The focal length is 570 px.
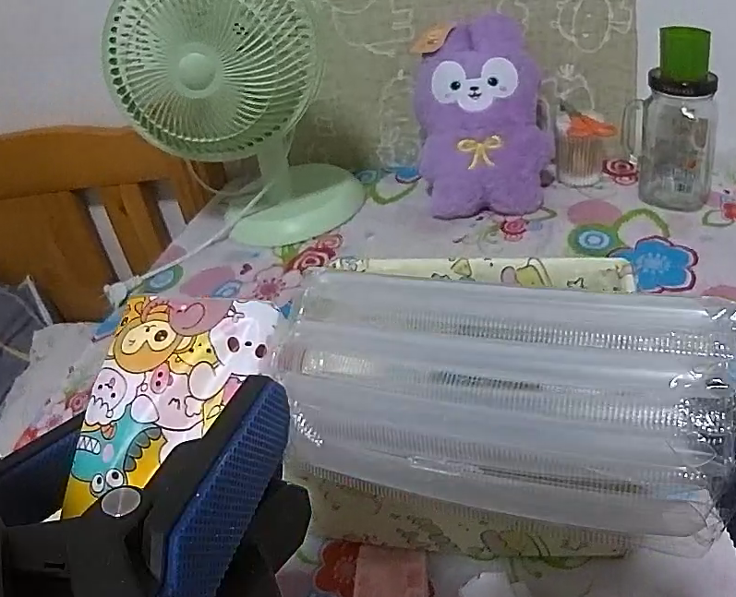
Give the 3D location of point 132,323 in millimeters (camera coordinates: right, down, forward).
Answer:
(-63, 8, 142)

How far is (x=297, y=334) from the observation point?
131 mm

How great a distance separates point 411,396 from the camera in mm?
110

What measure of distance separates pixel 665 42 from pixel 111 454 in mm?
542

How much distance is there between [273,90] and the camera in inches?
19.03

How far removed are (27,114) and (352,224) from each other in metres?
0.65

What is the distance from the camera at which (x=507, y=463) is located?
9.6 cm

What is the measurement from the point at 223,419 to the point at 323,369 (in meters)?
0.03

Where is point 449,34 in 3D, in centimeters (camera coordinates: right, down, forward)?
(8.2, -28.9, 57.2)

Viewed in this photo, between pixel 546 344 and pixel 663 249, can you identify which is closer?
pixel 546 344

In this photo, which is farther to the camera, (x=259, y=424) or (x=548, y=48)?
(x=548, y=48)

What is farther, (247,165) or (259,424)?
(247,165)

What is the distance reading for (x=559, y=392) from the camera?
9.6 cm

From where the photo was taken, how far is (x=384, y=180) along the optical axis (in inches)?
27.35

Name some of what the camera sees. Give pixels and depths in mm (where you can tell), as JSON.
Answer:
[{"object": "pale yellow fabric box", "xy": [483, 274]}, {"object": "air-cushion roll", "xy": [520, 394], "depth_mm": 99}, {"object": "pouch", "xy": [150, 385], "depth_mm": 129}]

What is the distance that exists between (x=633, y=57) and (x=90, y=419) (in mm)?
648

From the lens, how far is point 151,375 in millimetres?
130

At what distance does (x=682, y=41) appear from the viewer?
42.8 centimetres
